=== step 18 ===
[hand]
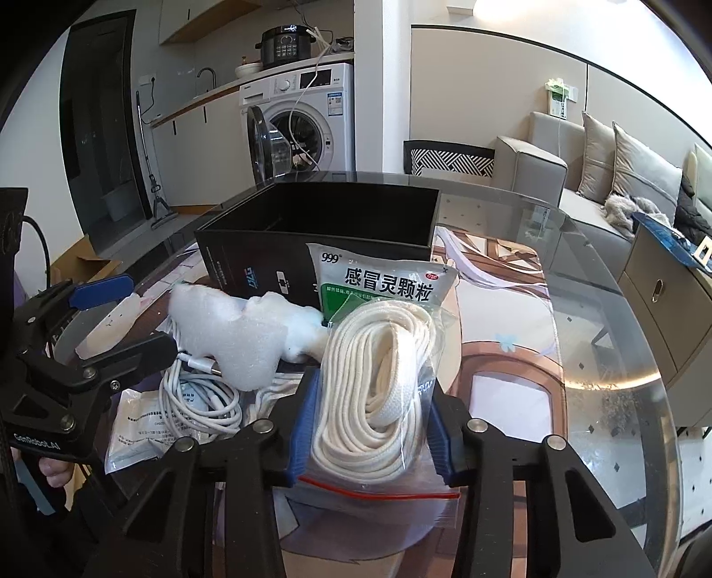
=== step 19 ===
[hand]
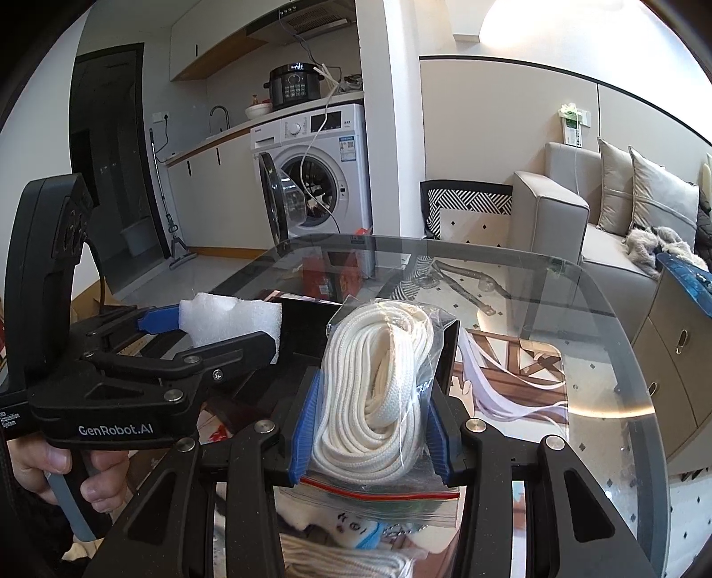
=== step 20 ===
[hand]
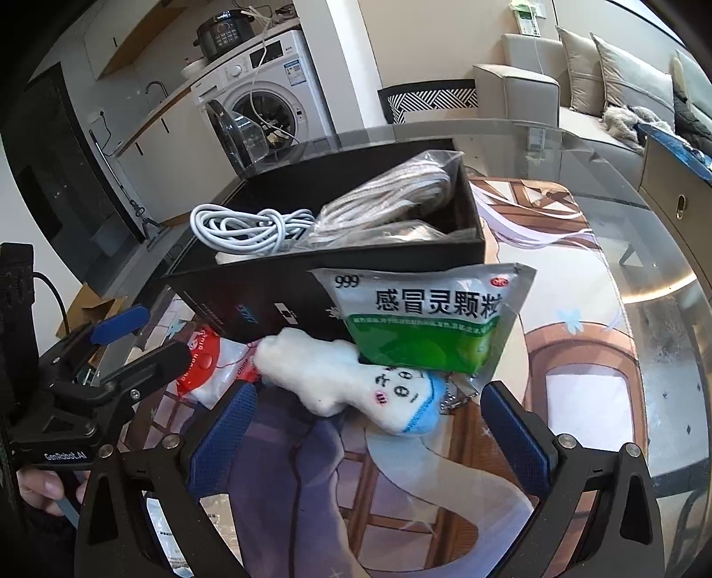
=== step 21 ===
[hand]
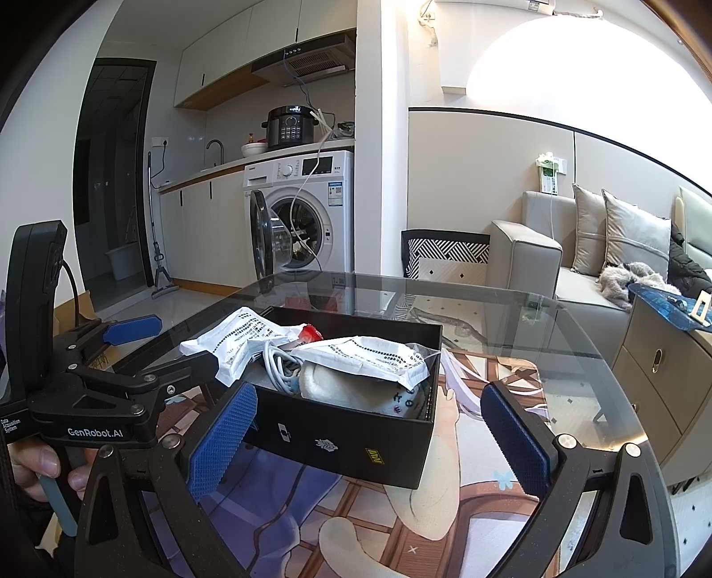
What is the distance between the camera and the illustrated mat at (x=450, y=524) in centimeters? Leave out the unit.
13.1
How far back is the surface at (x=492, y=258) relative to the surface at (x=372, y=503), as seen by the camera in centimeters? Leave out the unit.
112.7
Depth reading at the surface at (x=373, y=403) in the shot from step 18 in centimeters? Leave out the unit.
10.1
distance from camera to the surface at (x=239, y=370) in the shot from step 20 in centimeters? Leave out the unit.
14.5
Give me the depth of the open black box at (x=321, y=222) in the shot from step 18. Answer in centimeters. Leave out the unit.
27.3
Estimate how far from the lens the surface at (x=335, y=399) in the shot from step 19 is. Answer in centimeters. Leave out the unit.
10.6
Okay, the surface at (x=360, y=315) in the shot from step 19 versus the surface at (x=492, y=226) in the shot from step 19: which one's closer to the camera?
surface at (x=360, y=315) in the shot from step 19
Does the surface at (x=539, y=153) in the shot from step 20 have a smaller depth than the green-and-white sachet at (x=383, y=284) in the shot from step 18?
no
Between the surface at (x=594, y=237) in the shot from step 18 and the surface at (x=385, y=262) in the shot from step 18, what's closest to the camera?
surface at (x=385, y=262) in the shot from step 18
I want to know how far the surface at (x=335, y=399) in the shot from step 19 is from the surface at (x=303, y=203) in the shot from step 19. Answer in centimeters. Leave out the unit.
105.4
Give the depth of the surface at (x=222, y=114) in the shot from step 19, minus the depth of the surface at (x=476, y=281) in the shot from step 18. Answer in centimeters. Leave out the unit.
138.3
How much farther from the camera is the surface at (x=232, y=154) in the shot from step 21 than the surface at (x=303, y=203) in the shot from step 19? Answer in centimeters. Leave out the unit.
80.1
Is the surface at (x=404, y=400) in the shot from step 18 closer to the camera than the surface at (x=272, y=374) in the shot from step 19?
yes
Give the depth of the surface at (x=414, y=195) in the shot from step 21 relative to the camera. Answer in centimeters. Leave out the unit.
154.6
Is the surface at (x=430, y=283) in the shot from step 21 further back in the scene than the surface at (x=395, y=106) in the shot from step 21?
no
